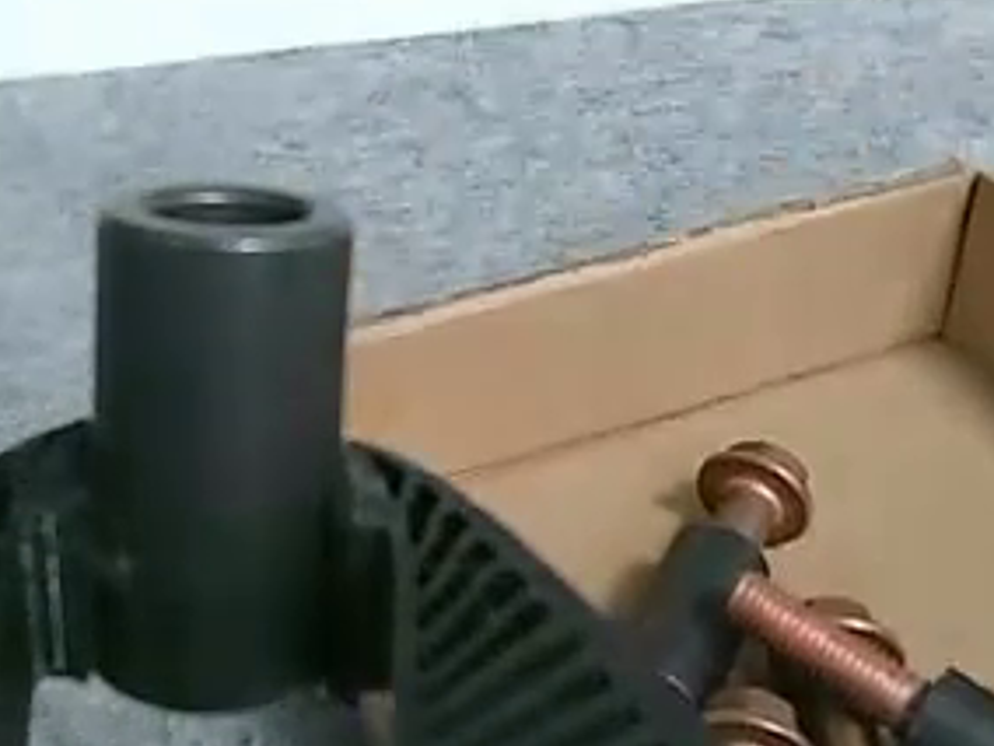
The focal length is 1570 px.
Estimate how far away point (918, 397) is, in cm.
31.0
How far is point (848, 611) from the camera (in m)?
0.250
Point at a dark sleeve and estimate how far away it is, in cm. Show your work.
Location: (218, 436)
Endpoints: (92, 444), (344, 448)
Size in pixels = √((344 - 92)² + (448 - 444)²) = 252 px
Real size ≈ 1.9 cm
Distance = focal length × real size / size in pixels = 1570 × 1.9 / 252 = 11.8 cm
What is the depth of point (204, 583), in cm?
11.4
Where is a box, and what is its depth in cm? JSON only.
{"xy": [642, 327], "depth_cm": 30.1}
